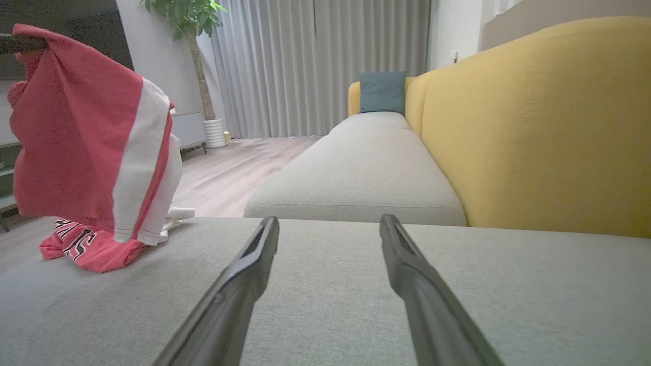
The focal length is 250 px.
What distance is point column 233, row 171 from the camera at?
Maybe 228.0 cm.
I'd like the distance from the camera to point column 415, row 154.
It's about 89.7 cm away.
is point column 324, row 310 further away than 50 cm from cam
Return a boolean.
False
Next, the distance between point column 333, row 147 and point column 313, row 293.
approx 84.3 cm
